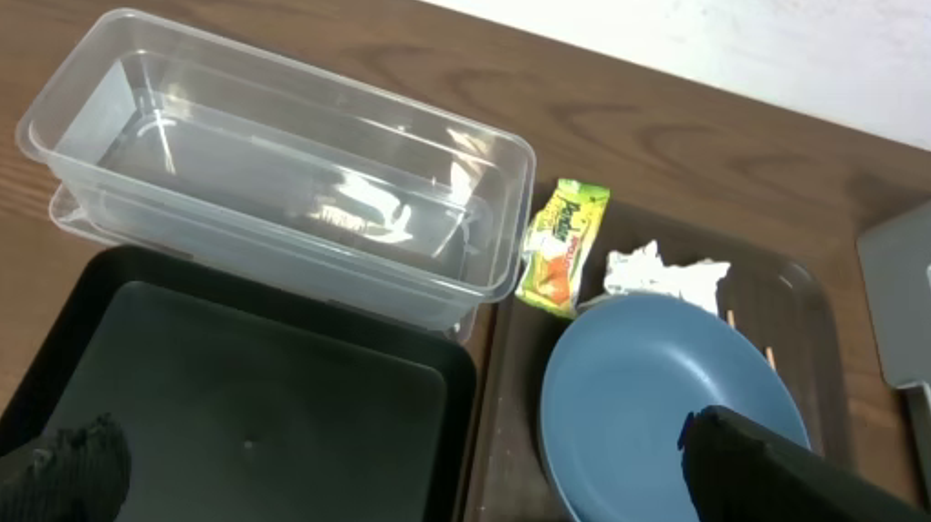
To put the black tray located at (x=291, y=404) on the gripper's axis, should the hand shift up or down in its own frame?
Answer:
Down.
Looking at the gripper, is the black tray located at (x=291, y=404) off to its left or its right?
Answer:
Left.
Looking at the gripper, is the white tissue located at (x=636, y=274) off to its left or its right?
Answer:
Right.
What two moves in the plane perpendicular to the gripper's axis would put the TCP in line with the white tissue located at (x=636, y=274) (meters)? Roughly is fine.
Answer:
Right: 0.19 meters; down: 0.17 meters.
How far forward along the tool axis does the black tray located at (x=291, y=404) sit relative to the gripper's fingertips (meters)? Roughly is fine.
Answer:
About 0.24 meters.
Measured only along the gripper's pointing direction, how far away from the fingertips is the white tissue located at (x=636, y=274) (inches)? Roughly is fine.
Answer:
About 14 inches.
